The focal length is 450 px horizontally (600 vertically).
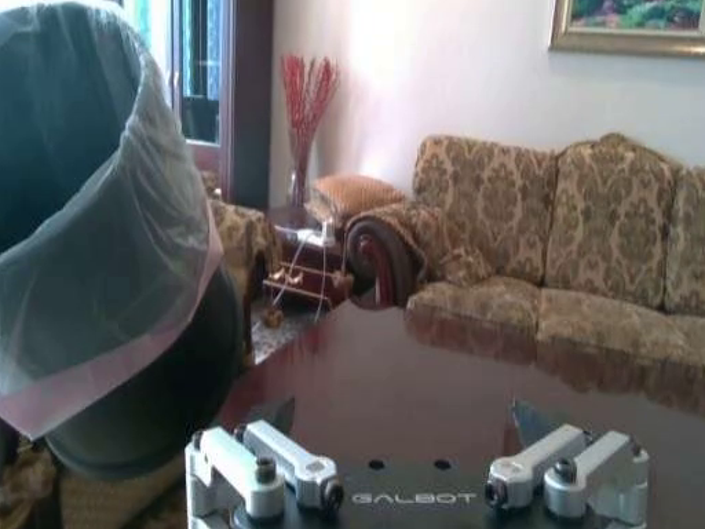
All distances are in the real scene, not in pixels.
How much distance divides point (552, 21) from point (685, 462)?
2.036 metres

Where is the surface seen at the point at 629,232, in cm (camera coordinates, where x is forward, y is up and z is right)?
(207.8, 11.7, 134.0)

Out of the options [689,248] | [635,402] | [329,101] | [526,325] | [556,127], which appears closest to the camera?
[635,402]

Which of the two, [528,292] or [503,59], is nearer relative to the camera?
[528,292]

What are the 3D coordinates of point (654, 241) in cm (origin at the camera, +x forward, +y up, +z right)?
(204.2, 8.1, 144.0)

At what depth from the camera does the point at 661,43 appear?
2.196m

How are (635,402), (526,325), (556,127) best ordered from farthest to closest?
(556,127) → (526,325) → (635,402)

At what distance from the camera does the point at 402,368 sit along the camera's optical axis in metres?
1.148

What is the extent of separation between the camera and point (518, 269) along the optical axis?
7.401 ft

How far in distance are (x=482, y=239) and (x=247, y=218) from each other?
4.133 feet

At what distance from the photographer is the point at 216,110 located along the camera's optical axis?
3.010m

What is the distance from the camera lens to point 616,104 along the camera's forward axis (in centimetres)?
231.8

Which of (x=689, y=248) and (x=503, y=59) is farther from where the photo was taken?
(x=503, y=59)

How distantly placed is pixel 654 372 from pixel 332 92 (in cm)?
227.8

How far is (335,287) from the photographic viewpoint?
2113 millimetres

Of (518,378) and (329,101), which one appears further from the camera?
(329,101)

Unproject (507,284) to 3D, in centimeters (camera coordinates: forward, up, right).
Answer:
(210.4, -7.0, 74.5)

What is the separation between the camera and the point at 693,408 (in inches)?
42.53

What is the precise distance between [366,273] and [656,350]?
115.7 centimetres

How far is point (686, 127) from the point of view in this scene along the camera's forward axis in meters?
2.198

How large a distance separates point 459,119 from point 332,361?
187.6 cm

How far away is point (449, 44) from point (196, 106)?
1.695 meters

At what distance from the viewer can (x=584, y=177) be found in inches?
85.71
